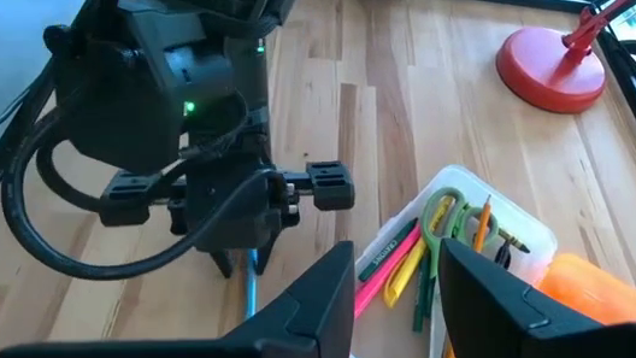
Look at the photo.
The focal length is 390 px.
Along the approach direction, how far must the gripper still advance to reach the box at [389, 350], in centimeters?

16.2 centimeters

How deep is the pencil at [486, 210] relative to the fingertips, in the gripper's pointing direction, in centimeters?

25.3 centimeters

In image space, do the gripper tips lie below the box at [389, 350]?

no

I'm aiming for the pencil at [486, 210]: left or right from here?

right

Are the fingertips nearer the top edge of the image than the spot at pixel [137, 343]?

yes

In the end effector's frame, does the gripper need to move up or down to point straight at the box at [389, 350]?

down

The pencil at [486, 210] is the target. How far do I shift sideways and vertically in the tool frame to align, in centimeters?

right by 11.4 centimeters, down by 9.7 centimeters

